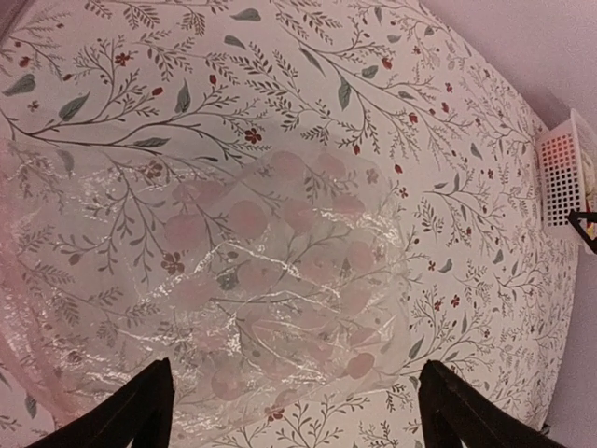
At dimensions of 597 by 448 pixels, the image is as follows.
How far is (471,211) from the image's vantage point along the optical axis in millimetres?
384

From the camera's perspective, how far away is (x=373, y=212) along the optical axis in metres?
0.314

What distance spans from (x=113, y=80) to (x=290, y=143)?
0.168m

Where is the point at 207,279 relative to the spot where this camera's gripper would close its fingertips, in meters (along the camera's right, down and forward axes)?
(-0.070, -0.004, 0.150)

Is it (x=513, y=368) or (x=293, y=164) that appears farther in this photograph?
(x=513, y=368)

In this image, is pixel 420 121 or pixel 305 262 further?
pixel 420 121

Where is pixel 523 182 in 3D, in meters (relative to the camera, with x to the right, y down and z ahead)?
(0.404, -0.066, 0.462)

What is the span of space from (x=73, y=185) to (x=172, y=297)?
11.9 centimetres

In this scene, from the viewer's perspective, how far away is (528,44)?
39.2cm

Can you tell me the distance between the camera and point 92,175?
0.212 metres

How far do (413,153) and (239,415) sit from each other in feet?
1.075

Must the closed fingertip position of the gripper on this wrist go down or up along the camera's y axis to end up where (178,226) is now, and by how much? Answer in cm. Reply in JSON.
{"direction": "up", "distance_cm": 4.7}

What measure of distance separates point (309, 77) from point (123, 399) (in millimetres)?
304

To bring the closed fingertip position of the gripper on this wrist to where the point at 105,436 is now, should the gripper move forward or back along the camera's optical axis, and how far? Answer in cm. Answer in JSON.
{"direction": "back", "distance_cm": 4.1}

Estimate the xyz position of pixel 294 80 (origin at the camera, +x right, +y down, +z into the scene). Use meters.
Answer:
(-0.001, -0.135, 0.290)

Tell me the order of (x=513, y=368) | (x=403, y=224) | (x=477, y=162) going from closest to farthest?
(x=403, y=224)
(x=477, y=162)
(x=513, y=368)

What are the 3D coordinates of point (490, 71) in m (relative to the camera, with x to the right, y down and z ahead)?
(0.348, -0.266, 0.454)

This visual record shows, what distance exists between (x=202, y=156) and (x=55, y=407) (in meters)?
0.250

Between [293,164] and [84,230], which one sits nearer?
[84,230]

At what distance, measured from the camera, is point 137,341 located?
0.216 m

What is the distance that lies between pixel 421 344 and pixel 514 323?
0.786 feet

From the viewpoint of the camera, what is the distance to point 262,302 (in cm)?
26.1

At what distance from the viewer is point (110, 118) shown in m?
0.220

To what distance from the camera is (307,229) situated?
0.928ft

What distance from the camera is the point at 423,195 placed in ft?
1.134

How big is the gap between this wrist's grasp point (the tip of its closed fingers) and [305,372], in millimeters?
198

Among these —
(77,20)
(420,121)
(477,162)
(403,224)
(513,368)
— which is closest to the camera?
(77,20)
